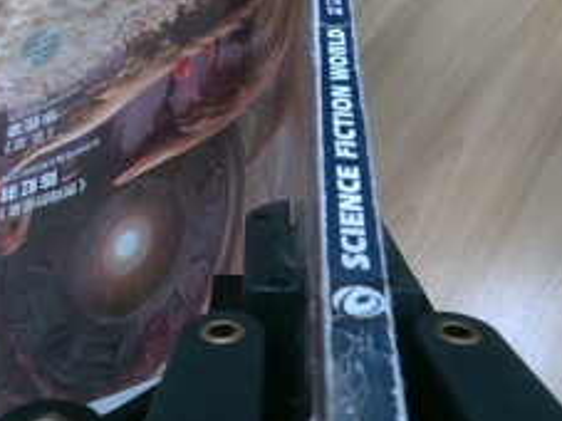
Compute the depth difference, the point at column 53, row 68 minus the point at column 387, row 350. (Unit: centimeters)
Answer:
~19.5 cm.
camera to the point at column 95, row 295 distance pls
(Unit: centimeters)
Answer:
~21.6 cm.
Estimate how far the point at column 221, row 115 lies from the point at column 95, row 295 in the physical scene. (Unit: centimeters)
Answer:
~10.0 cm.
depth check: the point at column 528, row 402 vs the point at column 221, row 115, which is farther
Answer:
The point at column 221, row 115.
